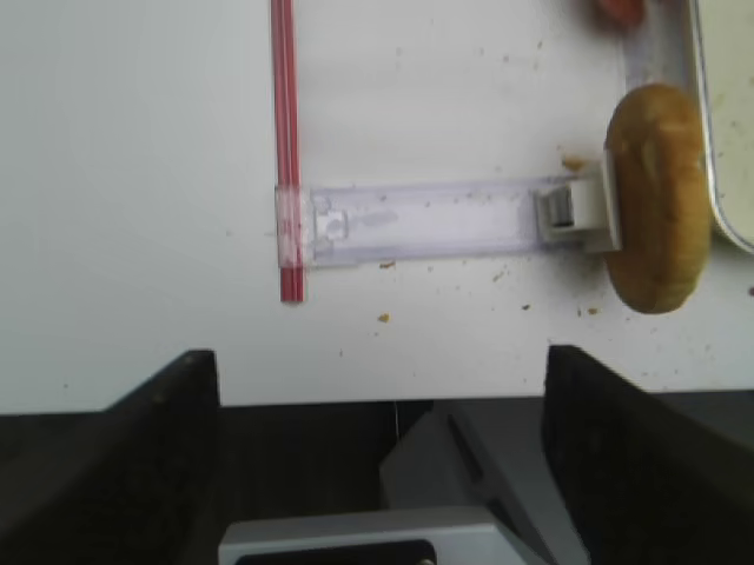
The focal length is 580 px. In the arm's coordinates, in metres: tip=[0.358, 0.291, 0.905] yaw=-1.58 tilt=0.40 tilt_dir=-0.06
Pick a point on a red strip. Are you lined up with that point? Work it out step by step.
Red strip: at (284, 41)
Going straight down, the gripper lands at: (371, 321)
Gap right in the picture ≈ -0.040 m
Gap up in the picture ≈ 0.134 m
Picture right, in the arm's axes = (cos(yaw), sin(yaw)) = (cos(-1.58), sin(-1.58)) = (-0.009, -1.000)
Picture up, in the arm's axes = (-sin(yaw), cos(yaw)) = (1.000, -0.009)
Move = gap right × picture right + gap up × picture up = -0.040 × (-0.009, -1.000) + 0.134 × (1.000, -0.009) = (0.134, 0.039) m
New position = tip + move = (0.358, 0.291) + (0.134, 0.039) = (0.492, 0.330) m
Length of the move = √(0.134² + 0.039²) = 0.140 m
Lined up (within 0.02 m)? 0.140 ≥ 0.02, so no
